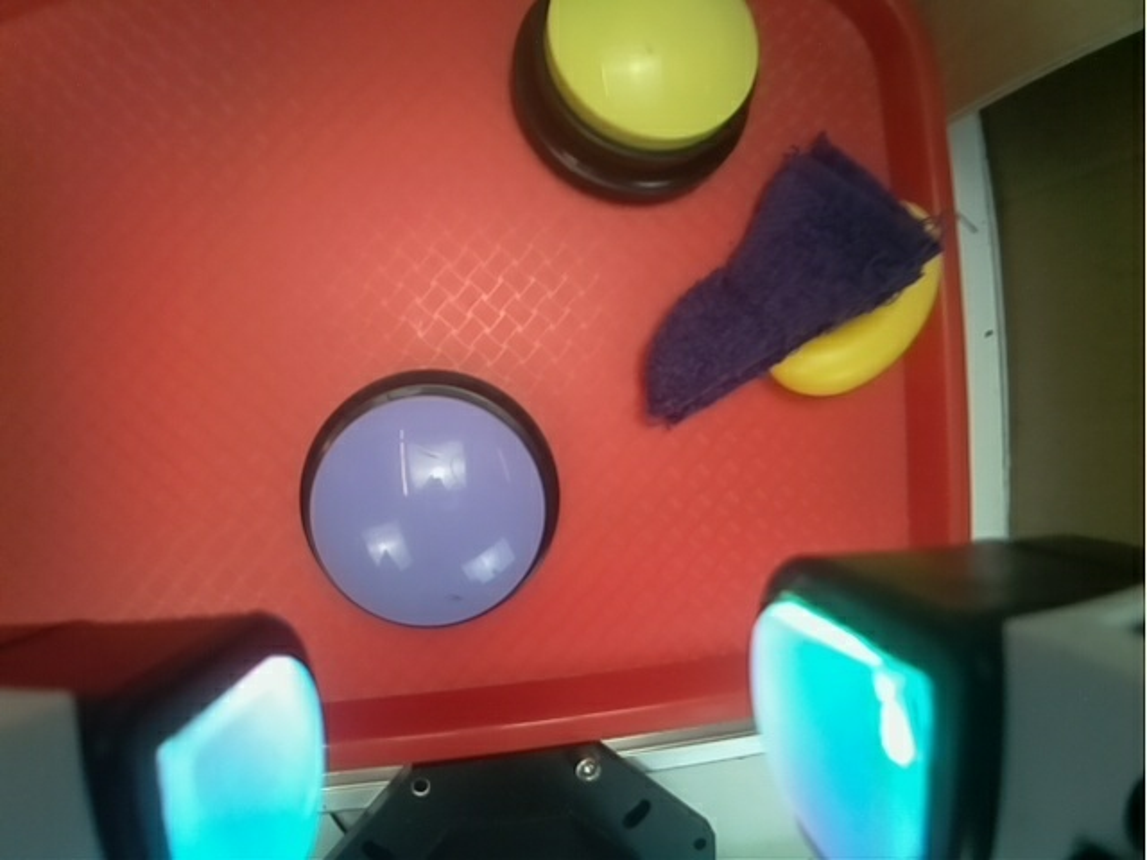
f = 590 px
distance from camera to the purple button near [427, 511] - 17.8 cm
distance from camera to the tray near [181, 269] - 19.5 cm
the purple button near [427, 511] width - 8.0 cm
